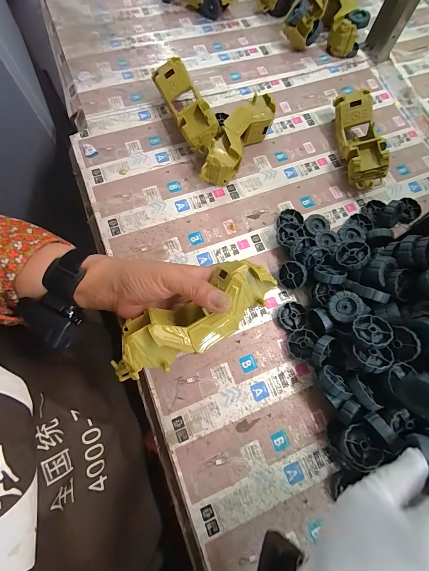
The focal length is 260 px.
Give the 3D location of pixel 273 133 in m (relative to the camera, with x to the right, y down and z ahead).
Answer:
(0.104, -0.269, 0.462)

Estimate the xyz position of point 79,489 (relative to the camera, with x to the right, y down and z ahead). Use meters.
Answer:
(-0.129, 0.195, 0.251)

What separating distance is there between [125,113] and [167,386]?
0.456m

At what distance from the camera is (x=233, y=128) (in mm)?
387

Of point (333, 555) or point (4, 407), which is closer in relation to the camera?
point (333, 555)

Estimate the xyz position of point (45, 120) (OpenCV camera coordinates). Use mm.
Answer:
(-350, -343, 543)

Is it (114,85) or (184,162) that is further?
(114,85)

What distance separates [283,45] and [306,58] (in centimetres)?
5.9

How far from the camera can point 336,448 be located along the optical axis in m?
0.294

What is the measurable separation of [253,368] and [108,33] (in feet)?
2.308

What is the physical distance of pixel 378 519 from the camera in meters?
0.188

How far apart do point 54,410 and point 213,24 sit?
75.4cm

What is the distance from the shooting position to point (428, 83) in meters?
0.528

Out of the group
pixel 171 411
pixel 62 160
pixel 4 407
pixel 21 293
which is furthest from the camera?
pixel 62 160

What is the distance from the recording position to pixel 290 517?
0.291 metres

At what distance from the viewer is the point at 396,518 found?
0.184 metres

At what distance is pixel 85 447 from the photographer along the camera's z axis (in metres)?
0.260

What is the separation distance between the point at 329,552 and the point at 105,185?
1.591 ft

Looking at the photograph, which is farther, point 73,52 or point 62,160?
point 62,160

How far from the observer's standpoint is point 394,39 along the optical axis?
0.499 metres

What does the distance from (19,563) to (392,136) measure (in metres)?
0.704

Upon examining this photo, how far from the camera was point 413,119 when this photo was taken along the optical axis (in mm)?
494

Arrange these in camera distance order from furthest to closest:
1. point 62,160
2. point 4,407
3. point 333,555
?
point 62,160, point 4,407, point 333,555
